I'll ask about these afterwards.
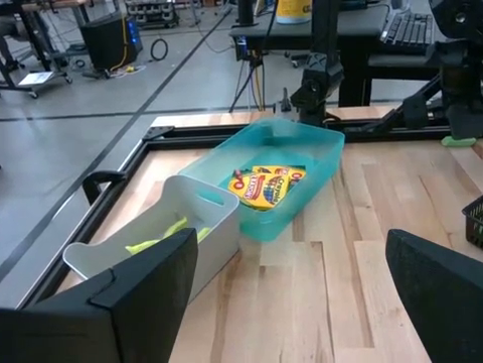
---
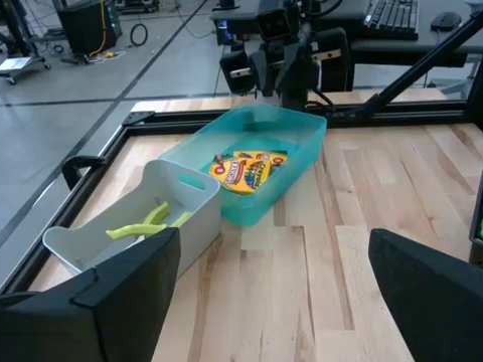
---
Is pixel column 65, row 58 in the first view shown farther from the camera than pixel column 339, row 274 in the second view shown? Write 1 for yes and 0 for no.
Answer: 1
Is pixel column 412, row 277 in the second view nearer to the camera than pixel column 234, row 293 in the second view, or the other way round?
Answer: pixel column 412, row 277 in the second view
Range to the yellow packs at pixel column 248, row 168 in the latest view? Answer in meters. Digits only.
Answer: 0.556
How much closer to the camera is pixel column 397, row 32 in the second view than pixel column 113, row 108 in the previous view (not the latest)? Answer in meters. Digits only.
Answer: 2.326
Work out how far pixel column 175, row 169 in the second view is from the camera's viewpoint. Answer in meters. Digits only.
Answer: 0.478
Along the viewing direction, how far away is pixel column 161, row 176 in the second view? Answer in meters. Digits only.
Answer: 0.494
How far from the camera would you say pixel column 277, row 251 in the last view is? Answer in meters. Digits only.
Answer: 0.441
